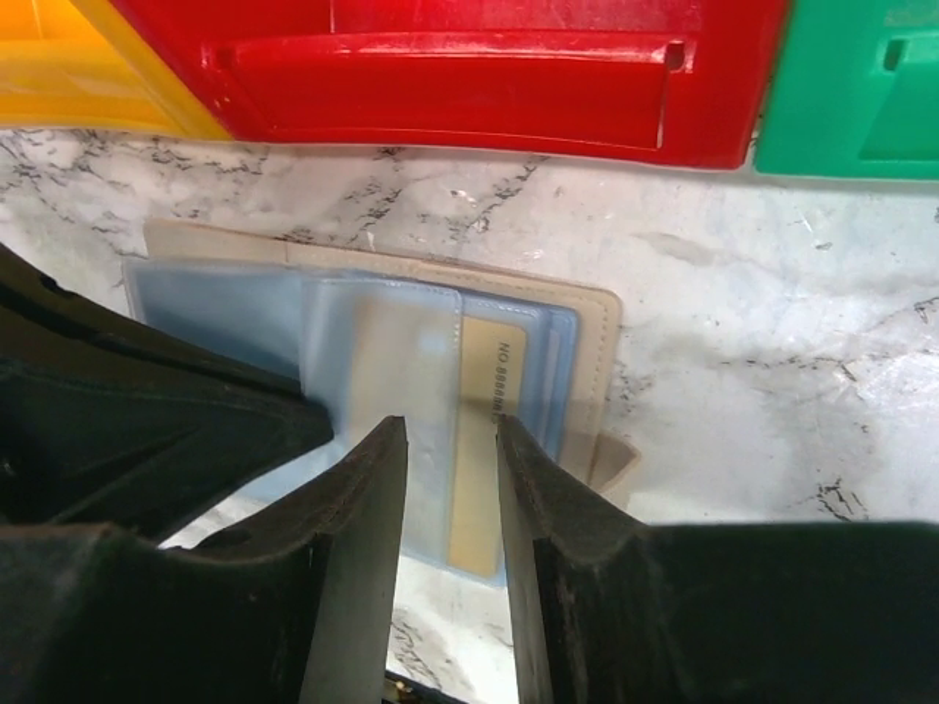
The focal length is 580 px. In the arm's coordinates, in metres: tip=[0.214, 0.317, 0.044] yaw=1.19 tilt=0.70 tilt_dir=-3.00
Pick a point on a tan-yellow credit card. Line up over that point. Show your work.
Tan-yellow credit card: at (490, 345)
Spot straight below the gripper: (488, 397)
Gap right in the image ≈ 0.000 m
Gap up in the image ≈ 0.016 m
Image right, in the arm's axes = (cos(yaw), sin(yaw)) = (cos(1.19), sin(1.19)) = (0.372, 0.928)
Image up, in the arm's axes = (-sin(yaw), cos(yaw)) = (-0.928, 0.372)
Move = gap right * image right + gap up * image up = 0.000 * (0.372, 0.928) + 0.016 * (-0.928, 0.372) = (-0.015, 0.006) m
Goal = tip + move = (0.214, 0.317) + (-0.015, 0.006) = (0.199, 0.323) m
Length of the move = sqrt((-0.015)^2 + 0.006^2) = 0.016 m
Lined up already (within 0.02 m)? 0.016 < 0.02, so yes
